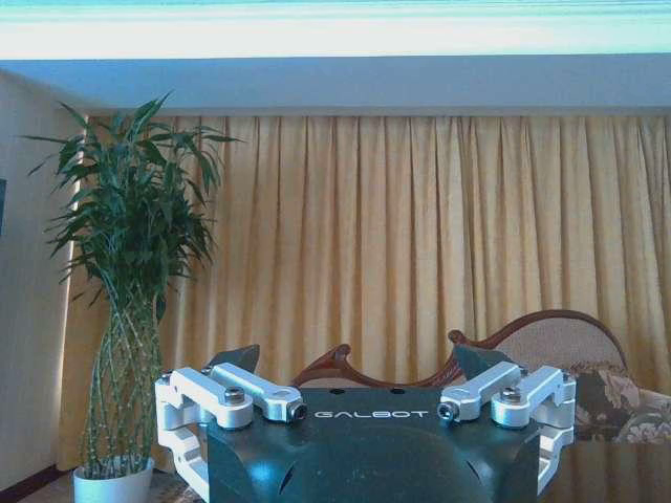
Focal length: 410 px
- Estimate, in the real 3D scene, the distance from the point at <268, 118> to the point at <157, 91>.
(A) 0.4 m
(B) 0.7 m
- (B) 0.7 m
- how far is the point at <480, 40> from the point at <656, 330> in real life
(A) 0.5 m
(B) 2.0 m
(C) 0.8 m
(D) 1.3 m
- (B) 2.0 m
- From the camera's viewpoint, is the point at <268, 118> closer in than the point at <480, 40>?
(A) No
(B) Yes
- (A) No
- hey which is further back, the point at <566, 328> or the point at <157, 91>
(A) the point at <157, 91>
(B) the point at <566, 328>
- (A) the point at <157, 91>
- Let me check the distance from the point at <368, 62> to the point at <566, 328>.
(A) 0.8 m
(B) 1.6 m
- (B) 1.6 m
- how about the point at <368, 62>, is it farther than 3 m from the camera
(A) No
(B) Yes
- (A) No
- Tell me the distance between the camera and the point at <393, 371>.
(A) 4.2 m
(B) 2.5 m
- (B) 2.5 m
